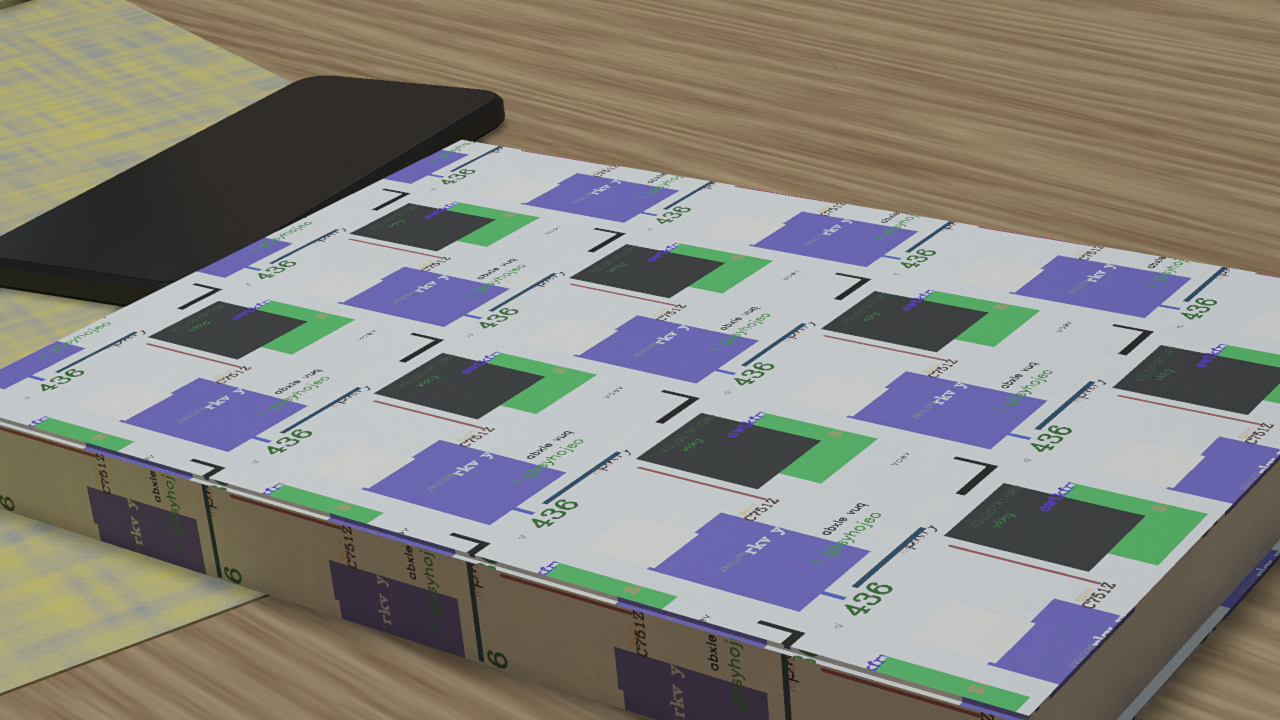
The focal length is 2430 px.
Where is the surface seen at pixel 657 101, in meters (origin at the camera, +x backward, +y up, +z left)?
(-0.705, 0.075, -0.005)

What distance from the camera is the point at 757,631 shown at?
0.388 metres

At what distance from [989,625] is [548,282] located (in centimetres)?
17.3

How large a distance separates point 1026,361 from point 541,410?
0.094 meters

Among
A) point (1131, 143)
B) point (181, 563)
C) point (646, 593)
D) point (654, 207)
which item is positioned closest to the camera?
point (646, 593)

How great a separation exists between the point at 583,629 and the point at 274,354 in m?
0.126

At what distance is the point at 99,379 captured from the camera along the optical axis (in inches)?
19.72

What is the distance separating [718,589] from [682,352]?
96mm

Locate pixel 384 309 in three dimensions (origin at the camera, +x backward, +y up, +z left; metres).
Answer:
(-0.522, 0.011, 0.055)

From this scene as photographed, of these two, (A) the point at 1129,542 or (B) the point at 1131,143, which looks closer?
(A) the point at 1129,542

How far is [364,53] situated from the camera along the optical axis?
77.4 centimetres

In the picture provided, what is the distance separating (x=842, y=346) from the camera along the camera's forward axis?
48.5cm

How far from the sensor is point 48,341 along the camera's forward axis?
0.578 m

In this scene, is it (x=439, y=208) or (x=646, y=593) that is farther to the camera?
(x=439, y=208)

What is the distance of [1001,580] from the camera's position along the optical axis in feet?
1.299

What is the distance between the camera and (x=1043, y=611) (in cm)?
38.6

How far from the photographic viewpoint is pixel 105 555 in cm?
47.6

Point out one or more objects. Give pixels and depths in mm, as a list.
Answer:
- phone [237,184]: 643 mm
